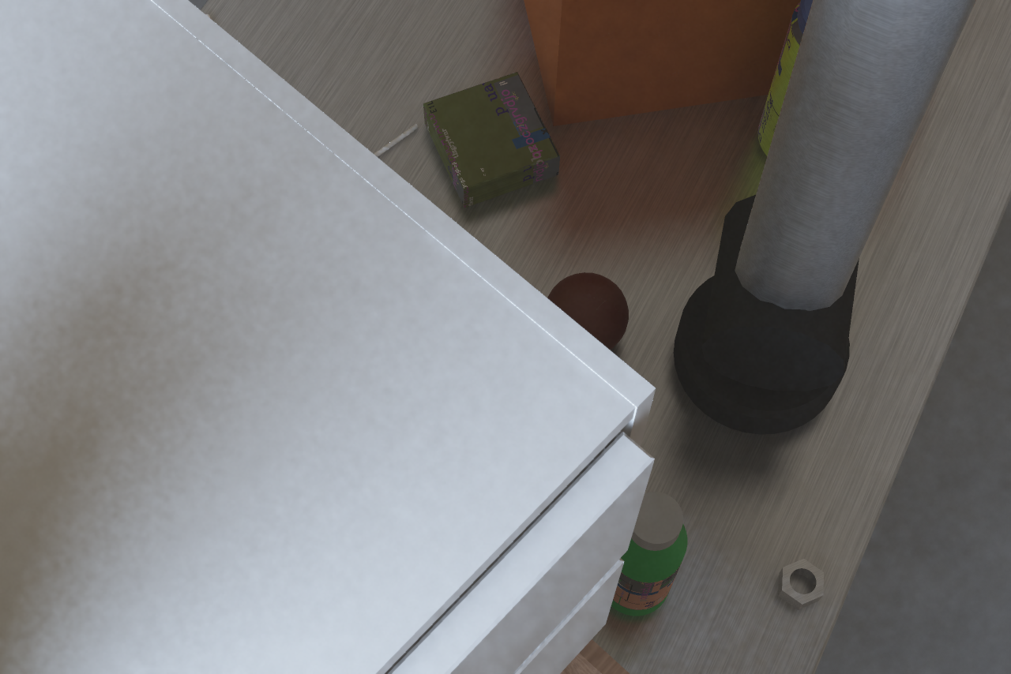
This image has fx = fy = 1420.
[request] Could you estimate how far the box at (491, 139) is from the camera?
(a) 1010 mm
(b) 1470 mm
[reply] (a) 1010 mm
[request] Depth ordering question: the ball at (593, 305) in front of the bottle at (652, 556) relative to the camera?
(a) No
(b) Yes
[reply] (a) No
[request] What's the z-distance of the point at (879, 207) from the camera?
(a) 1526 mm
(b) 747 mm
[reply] (b) 747 mm
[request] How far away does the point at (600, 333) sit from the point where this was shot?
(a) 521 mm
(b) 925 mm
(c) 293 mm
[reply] (b) 925 mm
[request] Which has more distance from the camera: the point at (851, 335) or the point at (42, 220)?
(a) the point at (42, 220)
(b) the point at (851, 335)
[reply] (b) the point at (851, 335)
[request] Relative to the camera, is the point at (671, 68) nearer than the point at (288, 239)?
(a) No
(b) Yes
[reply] (a) No
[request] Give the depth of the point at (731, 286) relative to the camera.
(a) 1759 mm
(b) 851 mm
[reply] (b) 851 mm
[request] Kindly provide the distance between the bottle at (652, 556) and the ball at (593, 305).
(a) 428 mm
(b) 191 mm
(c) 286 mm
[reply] (b) 191 mm
